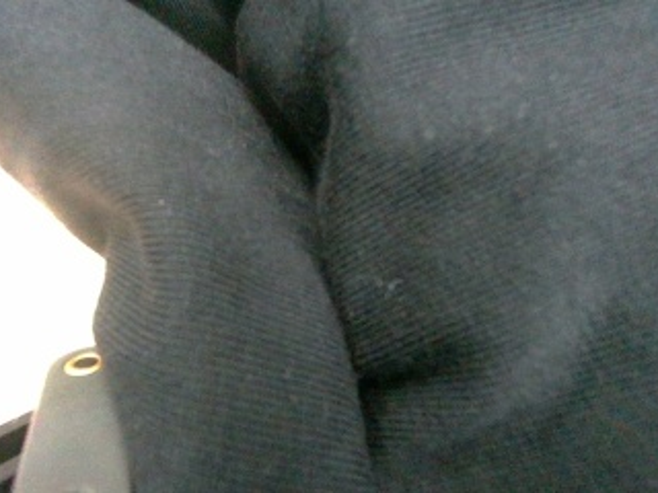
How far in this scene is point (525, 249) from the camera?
0.192 feet

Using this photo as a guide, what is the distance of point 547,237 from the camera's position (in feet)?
0.192

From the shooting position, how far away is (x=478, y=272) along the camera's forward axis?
0.191 feet

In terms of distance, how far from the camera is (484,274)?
0.058 metres

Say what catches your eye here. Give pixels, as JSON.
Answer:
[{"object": "dark fabric", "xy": [436, 255]}]
